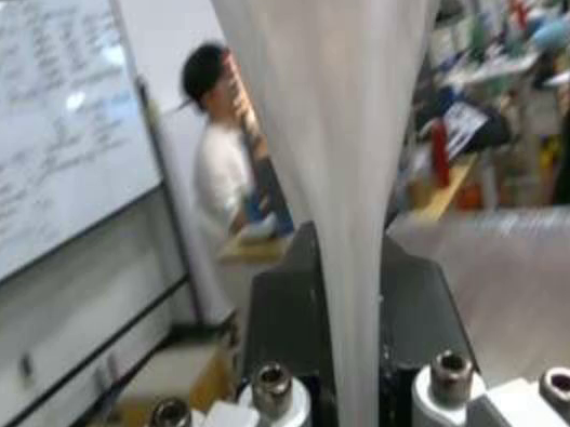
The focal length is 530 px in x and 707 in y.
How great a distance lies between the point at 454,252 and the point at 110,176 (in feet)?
8.673

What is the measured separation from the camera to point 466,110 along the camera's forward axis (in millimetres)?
1824

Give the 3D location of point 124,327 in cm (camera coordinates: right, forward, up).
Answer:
(-92.9, 308.0, -49.7)

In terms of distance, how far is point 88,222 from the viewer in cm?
270.8

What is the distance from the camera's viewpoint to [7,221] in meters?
2.345

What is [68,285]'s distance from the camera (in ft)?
9.190

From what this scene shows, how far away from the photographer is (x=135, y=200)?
9.875ft

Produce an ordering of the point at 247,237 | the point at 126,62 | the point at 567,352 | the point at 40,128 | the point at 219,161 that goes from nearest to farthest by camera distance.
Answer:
the point at 567,352 → the point at 247,237 → the point at 219,161 → the point at 40,128 → the point at 126,62

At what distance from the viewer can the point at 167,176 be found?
3213 mm

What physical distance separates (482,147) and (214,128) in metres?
1.047

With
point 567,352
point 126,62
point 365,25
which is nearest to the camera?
point 365,25

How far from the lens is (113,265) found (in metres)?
3.046

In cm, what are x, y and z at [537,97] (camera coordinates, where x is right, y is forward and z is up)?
(98.6, 204.6, 33.9)

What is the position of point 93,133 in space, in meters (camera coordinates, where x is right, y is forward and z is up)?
(-0.996, 2.763, 0.312)

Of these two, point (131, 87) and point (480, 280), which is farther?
point (131, 87)

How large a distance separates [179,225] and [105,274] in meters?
0.496

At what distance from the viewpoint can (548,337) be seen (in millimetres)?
399

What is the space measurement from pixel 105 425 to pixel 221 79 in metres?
1.600

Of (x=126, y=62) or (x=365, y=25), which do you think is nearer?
(x=365, y=25)

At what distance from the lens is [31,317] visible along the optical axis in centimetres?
261.7

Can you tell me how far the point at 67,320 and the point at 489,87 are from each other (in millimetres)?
2227

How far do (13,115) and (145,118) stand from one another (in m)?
0.795

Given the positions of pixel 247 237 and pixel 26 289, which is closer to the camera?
pixel 247 237
